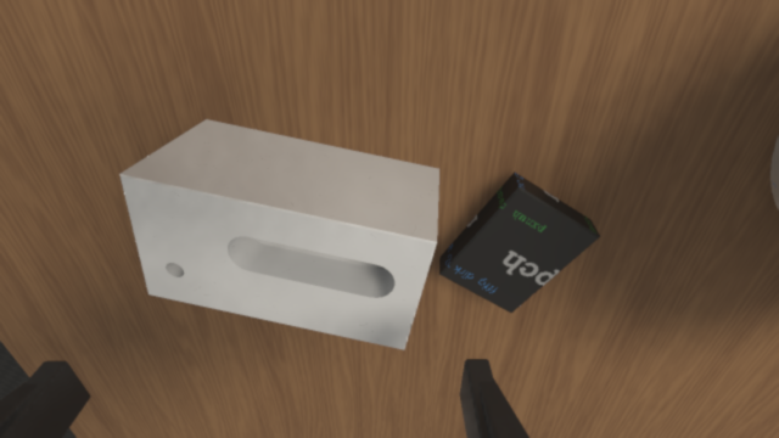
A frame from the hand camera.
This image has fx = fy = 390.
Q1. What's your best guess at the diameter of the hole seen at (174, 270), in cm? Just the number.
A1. 0.7

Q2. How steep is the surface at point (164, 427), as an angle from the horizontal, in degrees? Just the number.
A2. 0

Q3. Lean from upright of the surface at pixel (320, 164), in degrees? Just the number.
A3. 0

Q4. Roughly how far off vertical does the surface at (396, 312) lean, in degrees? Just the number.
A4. 90

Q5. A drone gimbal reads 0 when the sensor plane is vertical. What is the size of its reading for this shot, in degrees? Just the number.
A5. 57

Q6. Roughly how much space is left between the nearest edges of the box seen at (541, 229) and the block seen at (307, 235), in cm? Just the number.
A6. 1.1

